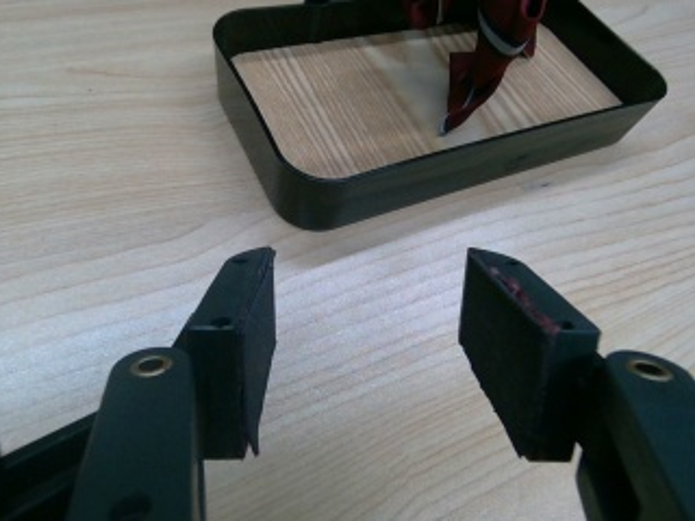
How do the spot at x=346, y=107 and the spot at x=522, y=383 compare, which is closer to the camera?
The spot at x=522, y=383 is in front.
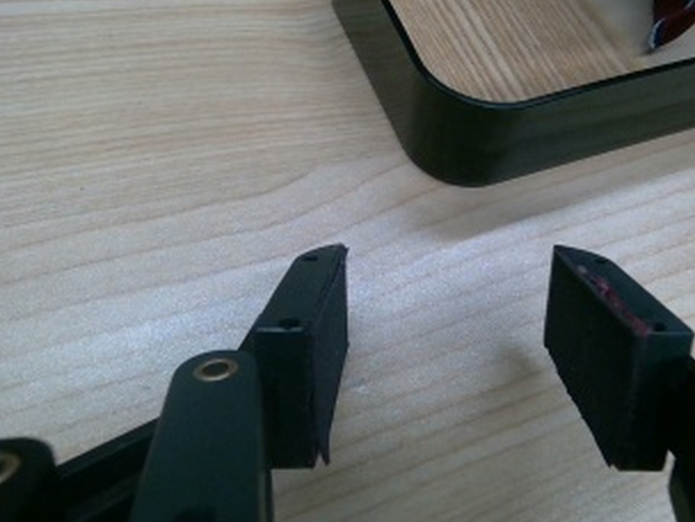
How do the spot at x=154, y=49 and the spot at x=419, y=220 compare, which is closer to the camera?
The spot at x=419, y=220 is in front.
